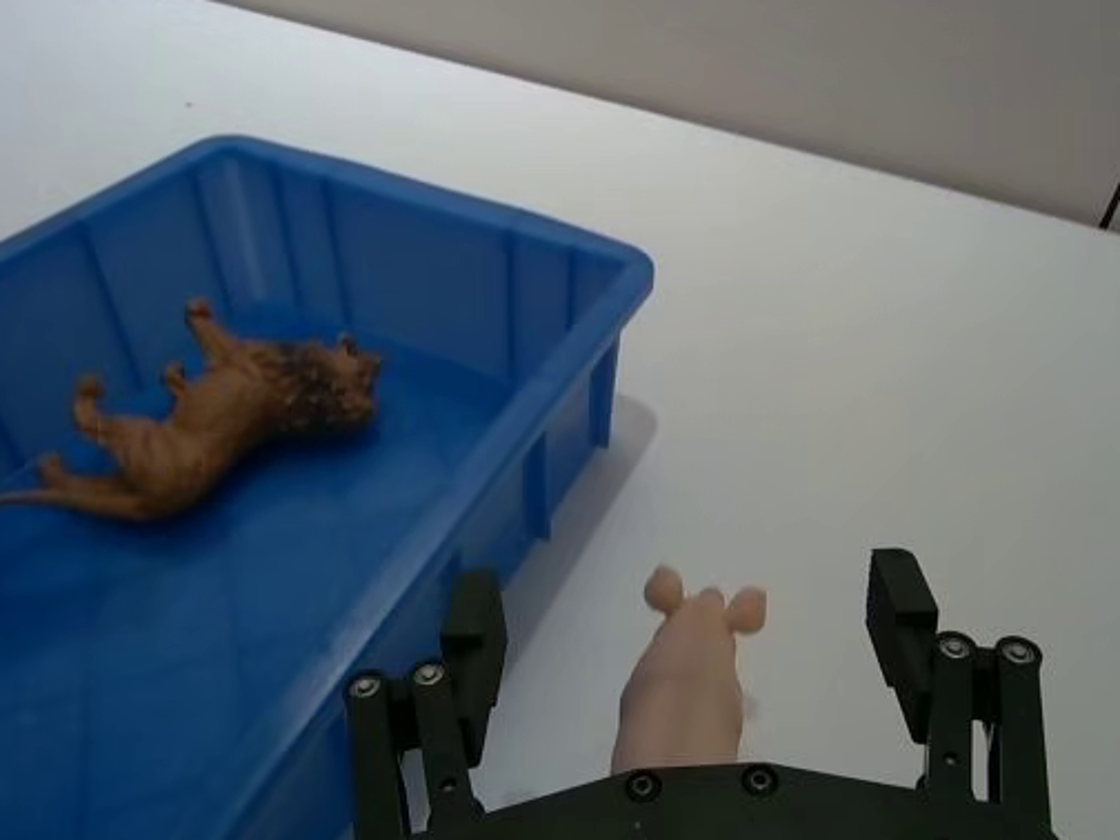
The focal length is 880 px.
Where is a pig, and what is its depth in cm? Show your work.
Pixel: (685, 681)
Opposite edges: (633, 668), (742, 690)
Apparent size = √((742 − 633)² + (690 − 668)²) = 111 px
Physical size ≈ 2.8 cm
Distance from the camera = focal length × physical size / apparent size = 880 × 2.8 / 111 = 22.2 cm
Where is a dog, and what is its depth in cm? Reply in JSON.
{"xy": [210, 423], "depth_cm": 28.2}
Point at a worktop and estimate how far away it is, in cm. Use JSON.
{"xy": [1021, 405], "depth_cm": 37.3}
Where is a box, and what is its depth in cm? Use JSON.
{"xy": [432, 194], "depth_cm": 30.8}
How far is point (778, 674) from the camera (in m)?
0.266
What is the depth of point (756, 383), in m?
0.367
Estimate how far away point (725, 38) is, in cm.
51.4
